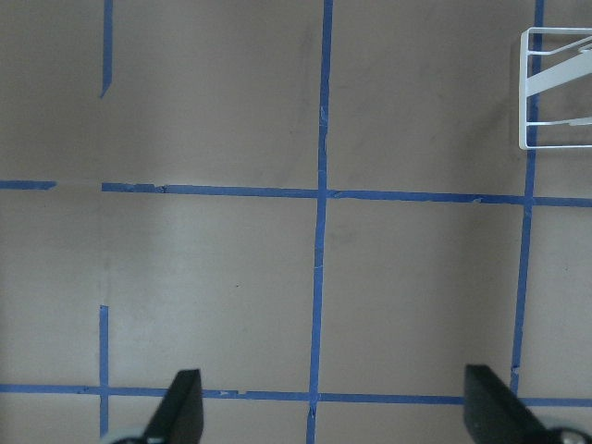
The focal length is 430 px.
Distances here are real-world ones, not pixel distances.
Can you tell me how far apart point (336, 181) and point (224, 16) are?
8.64 inches

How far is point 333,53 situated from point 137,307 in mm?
363

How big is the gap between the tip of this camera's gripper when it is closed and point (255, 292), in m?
0.338

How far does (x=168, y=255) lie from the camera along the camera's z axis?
48.7 cm

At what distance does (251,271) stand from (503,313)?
29.6 centimetres

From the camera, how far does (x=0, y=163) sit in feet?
1.567

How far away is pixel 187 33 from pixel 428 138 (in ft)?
0.957

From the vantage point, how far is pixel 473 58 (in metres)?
0.476

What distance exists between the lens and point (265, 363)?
49.7cm

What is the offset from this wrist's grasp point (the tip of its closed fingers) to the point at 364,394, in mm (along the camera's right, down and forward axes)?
(63, 145, 341)

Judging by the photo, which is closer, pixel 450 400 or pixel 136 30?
pixel 136 30

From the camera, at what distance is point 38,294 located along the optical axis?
488mm

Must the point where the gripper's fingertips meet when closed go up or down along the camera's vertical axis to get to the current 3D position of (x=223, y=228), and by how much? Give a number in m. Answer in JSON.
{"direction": "up", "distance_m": 0.049}

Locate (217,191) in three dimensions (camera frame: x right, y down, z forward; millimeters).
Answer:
(-94, -32, 482)

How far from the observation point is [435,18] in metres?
0.472

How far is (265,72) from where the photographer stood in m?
0.474

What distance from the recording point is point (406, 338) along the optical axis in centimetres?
49.6

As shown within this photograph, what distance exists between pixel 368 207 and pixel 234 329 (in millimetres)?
208

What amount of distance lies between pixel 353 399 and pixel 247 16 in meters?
0.452

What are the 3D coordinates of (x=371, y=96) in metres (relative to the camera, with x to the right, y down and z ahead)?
(0.078, -0.137, 0.477)

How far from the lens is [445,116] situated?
1.574ft

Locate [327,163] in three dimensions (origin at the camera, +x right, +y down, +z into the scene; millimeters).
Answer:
(30, -63, 482)

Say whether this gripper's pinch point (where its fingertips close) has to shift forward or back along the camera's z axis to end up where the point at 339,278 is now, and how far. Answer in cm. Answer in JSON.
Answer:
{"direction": "forward", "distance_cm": 33.1}
